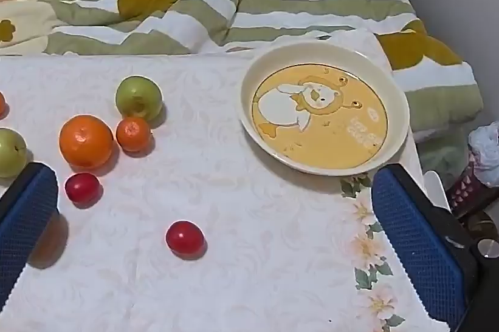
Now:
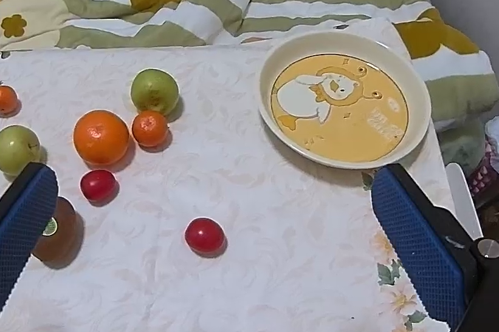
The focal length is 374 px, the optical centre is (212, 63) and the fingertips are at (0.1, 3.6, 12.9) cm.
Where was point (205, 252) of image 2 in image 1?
[185, 254]
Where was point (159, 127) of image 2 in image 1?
[142, 132]
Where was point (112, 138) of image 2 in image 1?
[97, 142]
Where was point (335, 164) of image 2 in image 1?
[313, 170]
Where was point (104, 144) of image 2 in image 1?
[89, 148]
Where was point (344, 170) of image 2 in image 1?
[322, 176]
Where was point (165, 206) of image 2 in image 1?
[146, 208]
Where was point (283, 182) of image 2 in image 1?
[262, 188]
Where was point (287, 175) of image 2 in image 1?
[266, 181]
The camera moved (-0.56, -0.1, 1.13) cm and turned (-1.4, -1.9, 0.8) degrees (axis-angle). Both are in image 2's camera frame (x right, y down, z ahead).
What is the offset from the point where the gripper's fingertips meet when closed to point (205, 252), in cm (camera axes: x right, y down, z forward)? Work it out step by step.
Match in image 1: (185, 254)
Lens distortion: too large to triangulate
Estimated depth ≈ 29.0 cm
Right of the camera ≈ -0.6 cm
Down from the camera ≈ 16.2 cm
From the fingertips = (right, down, depth) − fingertips = (-0.6, 16.2, 29.0) − (0.1, 3.6, 12.9) = (-0.7, 12.6, 16.1) cm
Between the fingers? no
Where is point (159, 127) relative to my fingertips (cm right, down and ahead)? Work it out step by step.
Match in image 1: (142, 132)
Lens distortion: small
Corrected for the turn = (142, 132) rotated by (1.4, 1.9, -0.8) degrees = (156, 123)
Disparity in y = 123 − 127 = -4 px, too small to triangulate
Estimated depth ≈ 36.7 cm
Right of the camera ≈ -5.3 cm
Down from the camera ≈ 6.4 cm
From the fingertips = (right, down, depth) − fingertips = (-5.3, 6.4, 36.7) − (0.1, 3.6, 12.9) = (-5.4, 2.8, 23.8) cm
Between the fingers? no
